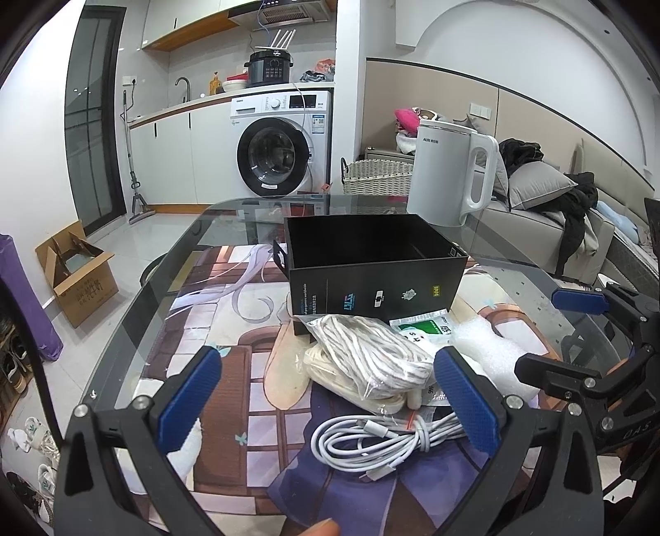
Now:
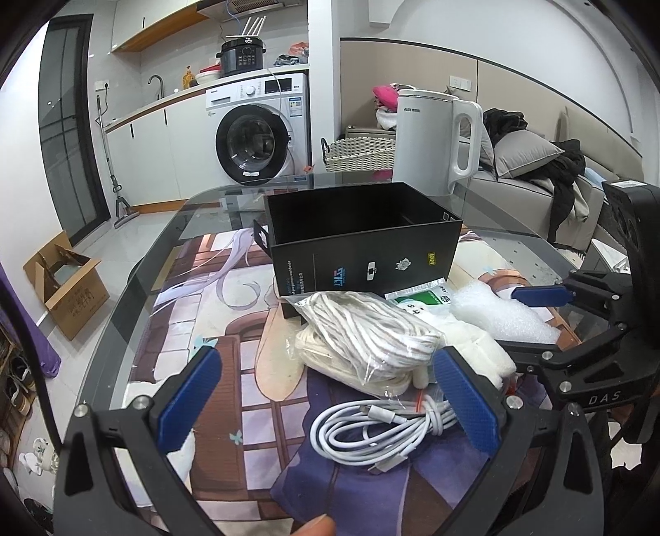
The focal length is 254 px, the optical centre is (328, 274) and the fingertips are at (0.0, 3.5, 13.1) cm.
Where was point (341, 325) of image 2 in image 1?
[347, 347]
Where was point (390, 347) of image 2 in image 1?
[389, 370]
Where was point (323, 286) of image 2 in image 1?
[333, 309]
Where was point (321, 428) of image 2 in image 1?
[321, 436]
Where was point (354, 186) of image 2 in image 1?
[369, 216]
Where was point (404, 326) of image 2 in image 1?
[403, 352]
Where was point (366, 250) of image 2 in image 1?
[376, 279]
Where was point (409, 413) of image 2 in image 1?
[400, 429]
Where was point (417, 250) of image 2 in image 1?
[423, 282]
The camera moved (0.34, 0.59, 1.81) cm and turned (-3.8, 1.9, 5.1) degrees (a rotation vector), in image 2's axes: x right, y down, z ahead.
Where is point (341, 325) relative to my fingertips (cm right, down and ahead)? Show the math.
Same point in image 1: (347, 347)
Lens distortion: small
With the camera's turn undone = (347, 347) rotated by (3.8, -1.9, -5.1) degrees = (344, 327)
Disparity in x = 344 − 341 = 3 px, too small to triangulate
Depth by eye ≈ 14.8 cm
Right of the camera = (x − centre x) × depth / focal length = (341 − 328) × 14.8 / 254 = 0.8 cm
Down from the camera = (y − centre y) × depth / focal length = (325 − 274) × 14.8 / 254 = 3.0 cm
Offset = (right, down, depth) − fingertips = (0.8, 3.0, 14.8) − (0.0, 3.5, 13.1) = (0.8, -0.5, 1.7) cm
Between the fingers? no
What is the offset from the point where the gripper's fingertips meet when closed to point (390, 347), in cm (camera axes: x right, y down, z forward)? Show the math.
Same point in image 1: (389, 370)
Lens distortion: small
With the camera's turn undone = (389, 370) rotated by (3.8, -1.9, -5.1) degrees = (386, 345)
Disparity in x = 386 − 390 = -4 px, too small to triangulate
Depth by eye ≈ 12.4 cm
Right of the camera ≈ 3.2 cm
Down from the camera ≈ 3.8 cm
Offset = (right, down, depth) − fingertips = (3.2, 3.8, 12.4) − (0.0, 3.5, 13.1) = (3.2, 0.3, -0.7) cm
Between the fingers? maybe
